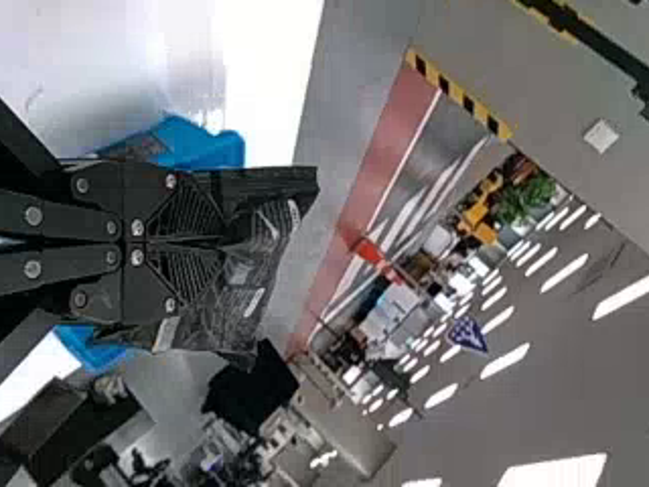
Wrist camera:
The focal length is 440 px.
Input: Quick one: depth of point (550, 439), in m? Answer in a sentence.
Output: The depth is 3.5 metres.
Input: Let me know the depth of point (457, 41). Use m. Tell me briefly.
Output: Somewhere near 2.3 metres.
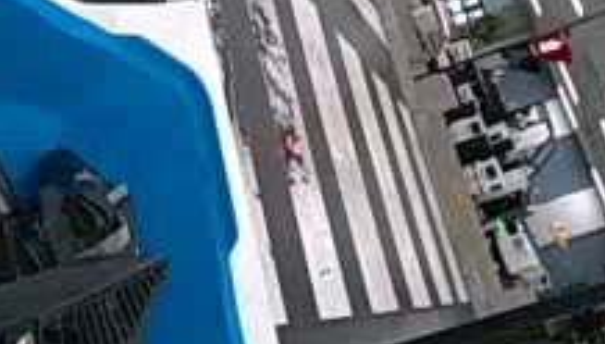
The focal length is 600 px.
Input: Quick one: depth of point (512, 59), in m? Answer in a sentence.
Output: The depth is 6.7 metres.
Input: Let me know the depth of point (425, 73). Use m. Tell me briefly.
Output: Somewhere near 7.1 metres.
